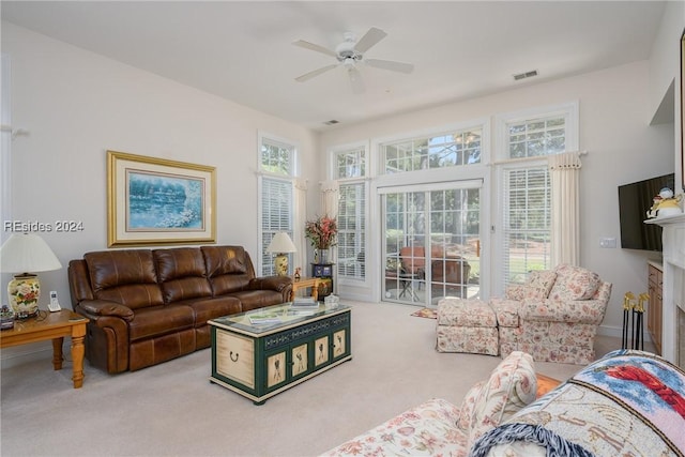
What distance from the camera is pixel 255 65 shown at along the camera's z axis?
4.09 m

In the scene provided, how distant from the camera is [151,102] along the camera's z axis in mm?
4293

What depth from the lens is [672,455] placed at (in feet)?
2.23

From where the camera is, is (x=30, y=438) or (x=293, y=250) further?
(x=293, y=250)

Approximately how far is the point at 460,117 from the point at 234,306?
4.19 meters

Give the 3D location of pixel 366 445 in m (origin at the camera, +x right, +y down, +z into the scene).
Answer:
(0.10, 0.86, 1.37)

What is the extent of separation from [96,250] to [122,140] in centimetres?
130

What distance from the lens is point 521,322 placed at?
341 centimetres

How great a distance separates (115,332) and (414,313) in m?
3.87

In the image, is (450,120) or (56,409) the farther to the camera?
(450,120)

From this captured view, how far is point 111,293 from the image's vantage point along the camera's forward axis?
346 cm

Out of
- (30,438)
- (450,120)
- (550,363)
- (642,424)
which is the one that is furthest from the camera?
(450,120)

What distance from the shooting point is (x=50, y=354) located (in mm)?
3473

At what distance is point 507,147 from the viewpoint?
16.1ft

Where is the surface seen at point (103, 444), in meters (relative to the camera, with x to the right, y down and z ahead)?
(-1.44, 1.30, 2.07)

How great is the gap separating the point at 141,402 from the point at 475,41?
14.5 ft

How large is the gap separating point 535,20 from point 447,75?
122cm

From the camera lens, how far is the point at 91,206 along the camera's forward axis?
3.79 metres

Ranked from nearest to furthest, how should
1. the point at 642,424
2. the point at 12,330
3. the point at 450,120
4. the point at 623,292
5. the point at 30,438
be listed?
1. the point at 642,424
2. the point at 30,438
3. the point at 12,330
4. the point at 623,292
5. the point at 450,120

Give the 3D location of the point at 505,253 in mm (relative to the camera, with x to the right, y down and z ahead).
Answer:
(2323, 350, 4898)

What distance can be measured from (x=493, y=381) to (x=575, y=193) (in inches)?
156

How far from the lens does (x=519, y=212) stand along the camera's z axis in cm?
480

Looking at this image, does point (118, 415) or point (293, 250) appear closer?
point (118, 415)
